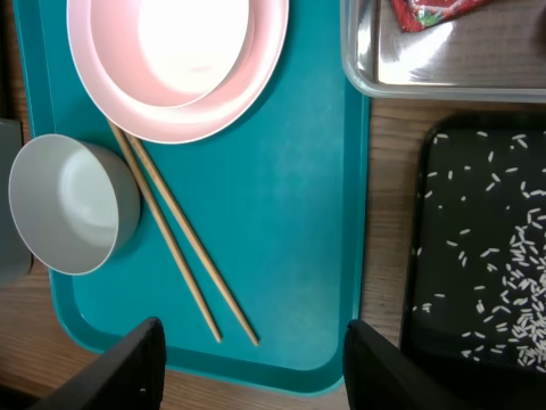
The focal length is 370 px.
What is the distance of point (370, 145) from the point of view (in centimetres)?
26.8

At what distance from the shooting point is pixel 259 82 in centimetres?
26.1

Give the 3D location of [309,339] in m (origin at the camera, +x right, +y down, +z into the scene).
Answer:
(0.030, 0.112, 0.309)

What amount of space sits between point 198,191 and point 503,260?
230 mm

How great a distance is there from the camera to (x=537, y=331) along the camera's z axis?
0.851 ft

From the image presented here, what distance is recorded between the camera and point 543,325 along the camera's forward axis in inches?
10.13

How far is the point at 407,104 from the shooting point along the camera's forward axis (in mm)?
256

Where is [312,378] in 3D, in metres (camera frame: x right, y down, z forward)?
(0.032, 0.144, 0.309)

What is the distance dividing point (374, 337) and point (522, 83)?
22.7 centimetres

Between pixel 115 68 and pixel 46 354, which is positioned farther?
pixel 46 354

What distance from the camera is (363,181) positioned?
0.849 feet

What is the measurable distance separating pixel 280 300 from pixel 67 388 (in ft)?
0.848

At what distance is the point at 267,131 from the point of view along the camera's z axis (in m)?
0.284

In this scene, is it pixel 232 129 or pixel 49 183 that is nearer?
pixel 232 129

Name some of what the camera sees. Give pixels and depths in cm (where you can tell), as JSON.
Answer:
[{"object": "clear tub", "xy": [461, 84]}, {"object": "black tray", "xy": [449, 229], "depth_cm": 26.2}, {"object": "red wrapper", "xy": [427, 13]}]

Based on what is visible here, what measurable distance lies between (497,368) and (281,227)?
0.607 feet

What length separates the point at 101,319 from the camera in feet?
1.224

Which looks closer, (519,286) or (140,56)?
(519,286)
